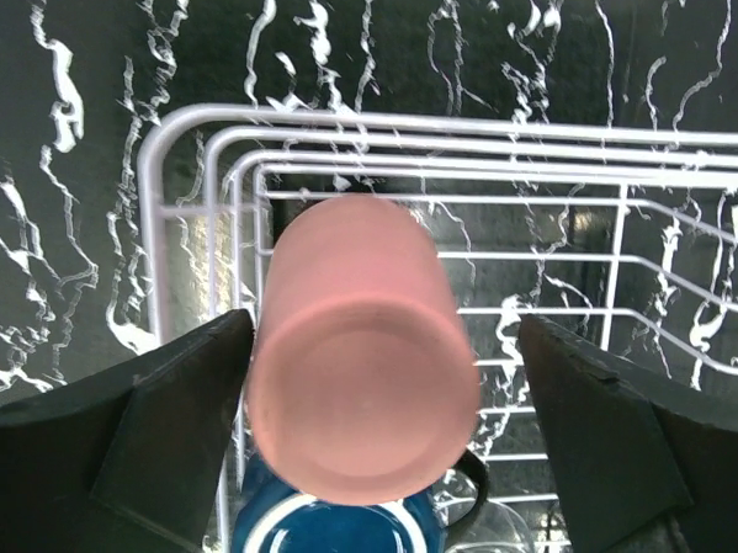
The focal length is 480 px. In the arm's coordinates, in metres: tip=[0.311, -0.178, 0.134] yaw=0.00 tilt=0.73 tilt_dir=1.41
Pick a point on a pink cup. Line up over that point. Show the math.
Pink cup: at (362, 389)
Spot straight below the gripper: (387, 324)
Error right in the picture ≈ -0.011 m
Error up in the picture ≈ -0.007 m
Picture right, in the arm's axes = (cos(yaw), sin(yaw)) = (cos(0.00), sin(0.00)) = (1.000, 0.000)
Picture up, in the arm's axes = (-sin(yaw), cos(yaw)) = (0.000, 1.000)
Move = error right × picture right + error up × picture up = -0.011 × (1.000, 0.000) + (-0.007) × (0.000, 1.000) = (-0.011, -0.007) m
New position = tip + move = (0.311, -0.178) + (-0.011, -0.007) = (0.300, -0.185) m
Distance to move = √((-0.011)² + (-0.007)²) = 0.013 m
Lined up to begin with (within 0.02 m)? 0.013 < 0.02, so yes
